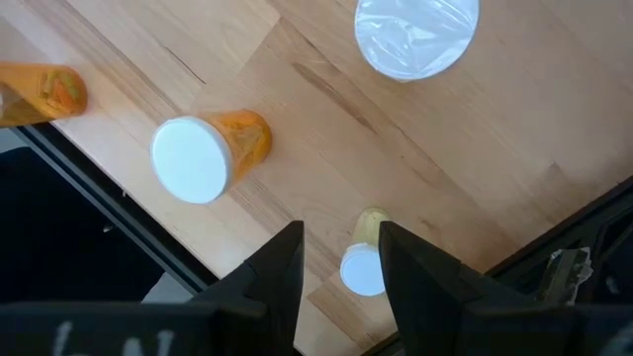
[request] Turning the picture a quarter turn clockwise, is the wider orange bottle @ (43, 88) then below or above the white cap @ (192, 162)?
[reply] Above.
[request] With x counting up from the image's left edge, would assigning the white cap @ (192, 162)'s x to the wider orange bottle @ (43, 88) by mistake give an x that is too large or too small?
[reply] Too large.
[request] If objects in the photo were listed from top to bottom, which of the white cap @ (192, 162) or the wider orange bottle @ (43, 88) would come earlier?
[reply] The wider orange bottle.
